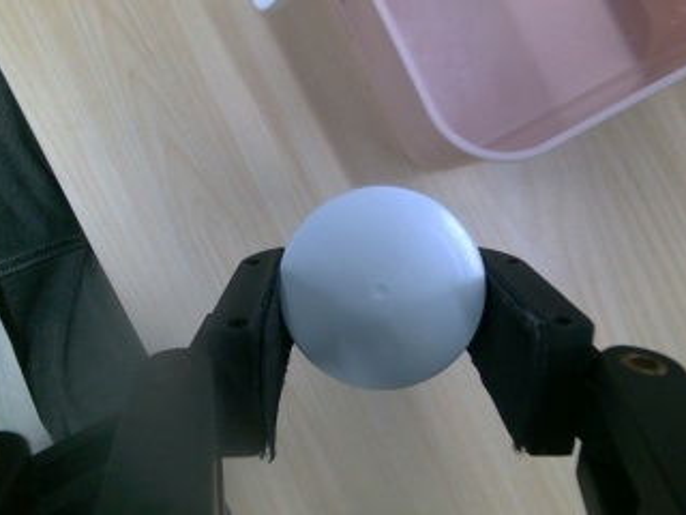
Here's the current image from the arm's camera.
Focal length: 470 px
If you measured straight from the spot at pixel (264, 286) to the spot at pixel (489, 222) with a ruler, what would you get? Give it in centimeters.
It's about 20.7 centimeters.

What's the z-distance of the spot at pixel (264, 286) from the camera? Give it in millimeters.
Approximately 87 millimeters.

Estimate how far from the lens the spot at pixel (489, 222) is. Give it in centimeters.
Maybe 26.8 centimeters.

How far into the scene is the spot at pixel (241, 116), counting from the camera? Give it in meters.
It's roughly 0.266 meters from the lens.

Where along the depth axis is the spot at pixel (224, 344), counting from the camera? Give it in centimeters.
Close to 7.3 centimeters.

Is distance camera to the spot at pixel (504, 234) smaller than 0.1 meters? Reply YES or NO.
NO

